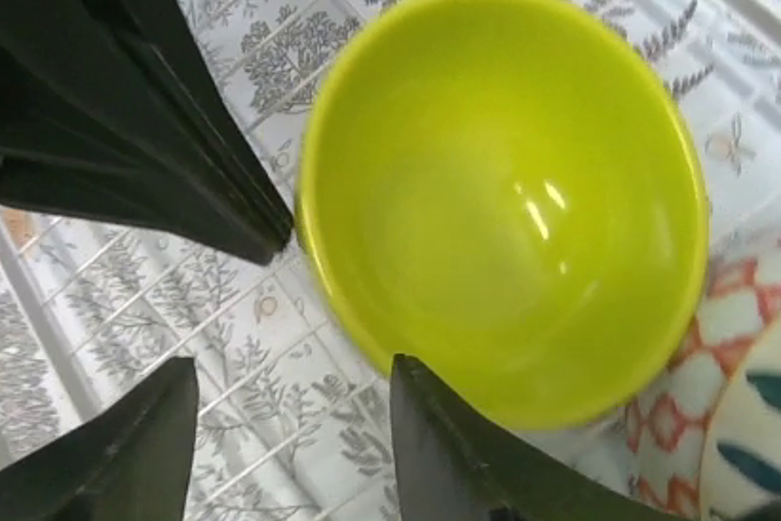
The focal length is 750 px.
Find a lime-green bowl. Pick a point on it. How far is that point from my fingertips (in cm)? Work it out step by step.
Where the fingertips would meet: at (292, 374), depth ≈ 14.9 cm
Lime-green bowl: at (502, 202), depth ≈ 21.3 cm
Forward = object depth − fingertip depth = 21.3 − 14.9 = 6.4 cm
Right of the fingertips ≈ 5.9 cm
Down from the fingertips ≈ -4.1 cm
Straight-line distance = √(forward² + right² + down²) = √(6.4² + 5.9² + (-4.1)²) = 9.6 cm
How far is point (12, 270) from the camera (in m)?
0.371
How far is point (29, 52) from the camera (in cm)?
13.7
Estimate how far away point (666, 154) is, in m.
0.195
